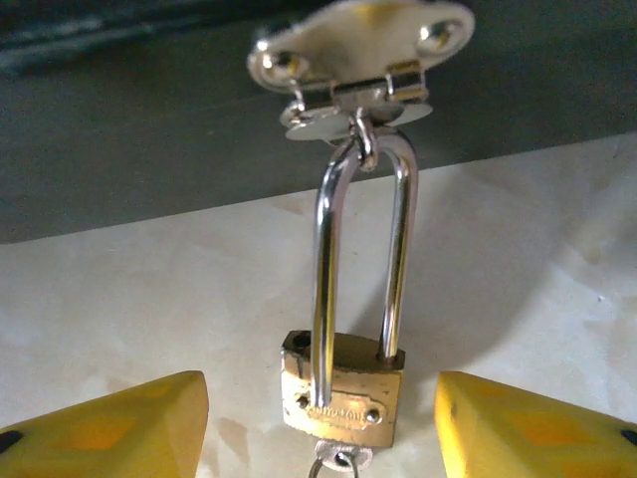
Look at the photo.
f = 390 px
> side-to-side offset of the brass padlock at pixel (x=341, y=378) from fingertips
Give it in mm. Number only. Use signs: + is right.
+5
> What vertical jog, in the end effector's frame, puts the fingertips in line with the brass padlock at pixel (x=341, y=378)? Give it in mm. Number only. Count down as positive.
-4
